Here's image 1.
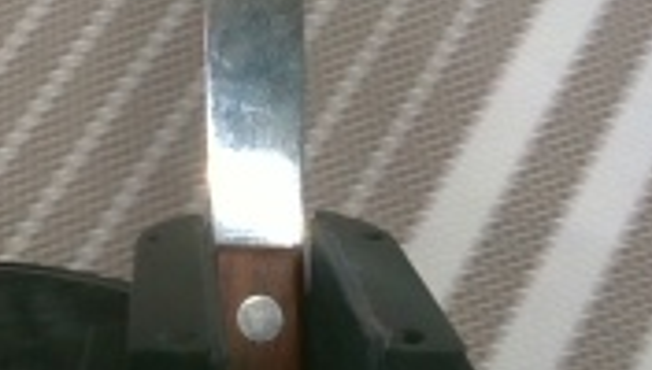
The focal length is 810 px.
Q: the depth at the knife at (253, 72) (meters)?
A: approx. 0.097m
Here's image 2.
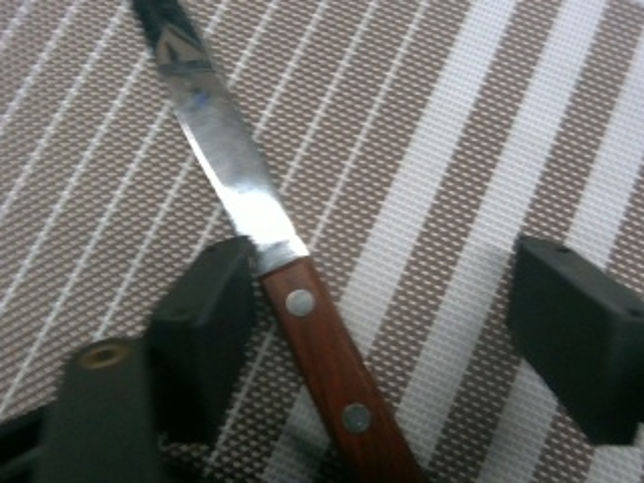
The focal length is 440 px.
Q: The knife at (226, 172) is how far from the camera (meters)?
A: approx. 0.110m
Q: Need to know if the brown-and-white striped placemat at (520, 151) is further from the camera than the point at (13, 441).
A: yes
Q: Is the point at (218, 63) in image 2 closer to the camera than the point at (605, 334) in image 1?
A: yes
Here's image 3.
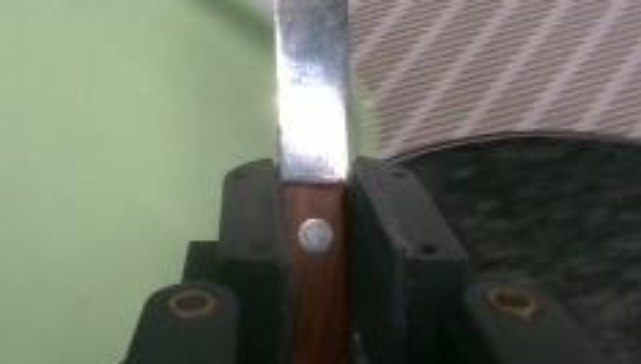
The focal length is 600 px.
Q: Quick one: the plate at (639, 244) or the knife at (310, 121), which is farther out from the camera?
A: the plate
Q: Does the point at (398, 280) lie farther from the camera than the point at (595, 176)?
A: no
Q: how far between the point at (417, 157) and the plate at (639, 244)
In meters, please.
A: approx. 0.055m
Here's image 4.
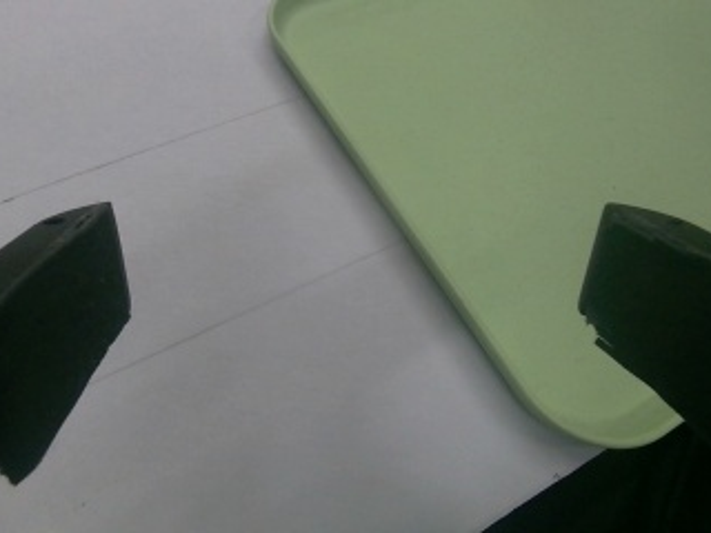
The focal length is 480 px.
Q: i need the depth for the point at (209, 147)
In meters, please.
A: approx. 0.219m
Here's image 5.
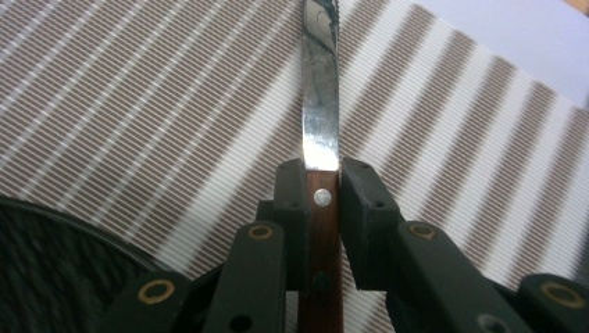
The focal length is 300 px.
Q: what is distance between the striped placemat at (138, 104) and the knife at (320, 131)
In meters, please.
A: approx. 0.071m
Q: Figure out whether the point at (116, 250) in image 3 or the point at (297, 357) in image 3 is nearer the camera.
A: the point at (297, 357) in image 3
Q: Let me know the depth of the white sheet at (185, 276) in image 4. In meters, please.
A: approx. 0.191m
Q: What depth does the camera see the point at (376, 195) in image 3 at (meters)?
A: approx. 0.090m
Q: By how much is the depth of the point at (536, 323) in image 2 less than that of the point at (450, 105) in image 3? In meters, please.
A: 0.101m
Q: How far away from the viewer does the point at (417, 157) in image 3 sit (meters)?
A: approx. 0.148m
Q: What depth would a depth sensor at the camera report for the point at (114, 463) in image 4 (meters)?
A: approx. 0.160m
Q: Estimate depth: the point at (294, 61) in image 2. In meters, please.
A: approx. 0.118m
